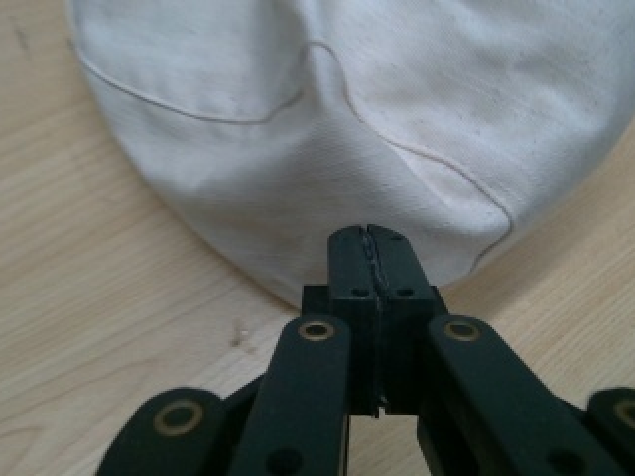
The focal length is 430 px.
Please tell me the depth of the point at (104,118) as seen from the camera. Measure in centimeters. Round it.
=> Close to 18 centimeters.
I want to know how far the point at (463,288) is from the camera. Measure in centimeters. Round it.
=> Around 16 centimeters.
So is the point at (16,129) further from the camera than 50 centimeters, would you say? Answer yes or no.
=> no
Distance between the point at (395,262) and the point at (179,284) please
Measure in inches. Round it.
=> ~4 inches
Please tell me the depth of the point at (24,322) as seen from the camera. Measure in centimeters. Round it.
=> I'd say 15 centimeters.
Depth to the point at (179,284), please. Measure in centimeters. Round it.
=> It's 16 centimeters away.
